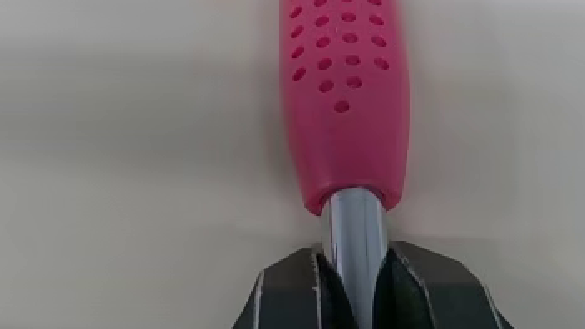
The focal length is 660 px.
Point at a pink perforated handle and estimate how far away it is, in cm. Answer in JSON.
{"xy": [346, 92], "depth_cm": 10.0}
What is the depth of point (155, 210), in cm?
11.5
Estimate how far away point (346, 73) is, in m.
0.101
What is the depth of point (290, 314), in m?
0.072
